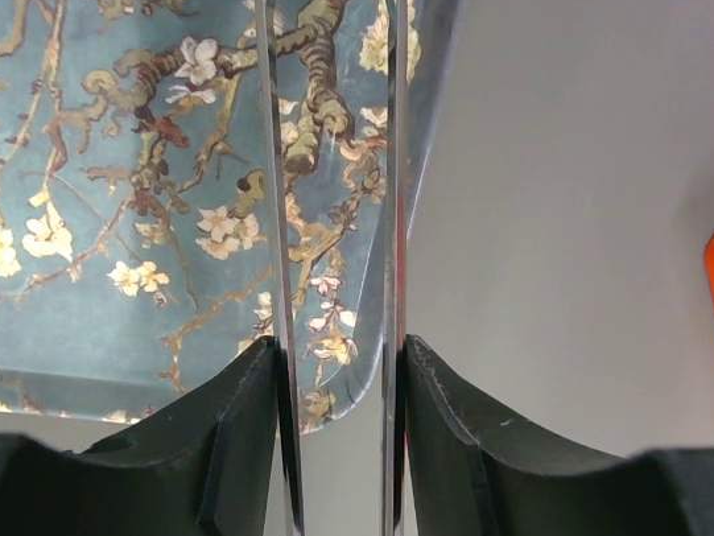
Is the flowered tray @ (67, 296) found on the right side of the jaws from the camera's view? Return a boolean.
False
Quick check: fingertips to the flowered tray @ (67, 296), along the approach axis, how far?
I'd say 0.058 m.
